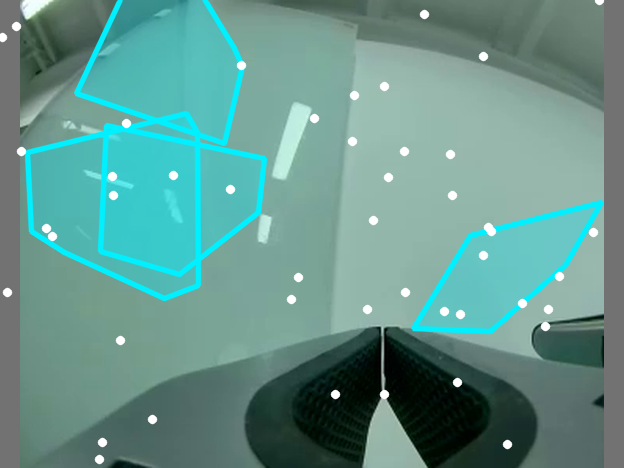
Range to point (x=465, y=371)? The camera is 61 mm from point (x=465, y=371).
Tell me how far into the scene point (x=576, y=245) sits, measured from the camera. Around 490 mm.
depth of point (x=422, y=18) It's 1686 mm away.
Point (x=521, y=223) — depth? About 552 mm.
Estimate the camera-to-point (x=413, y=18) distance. It's about 1722 mm away.
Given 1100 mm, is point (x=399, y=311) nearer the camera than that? Yes
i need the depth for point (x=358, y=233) Approximately 592 mm.
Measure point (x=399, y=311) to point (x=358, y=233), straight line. 217 mm
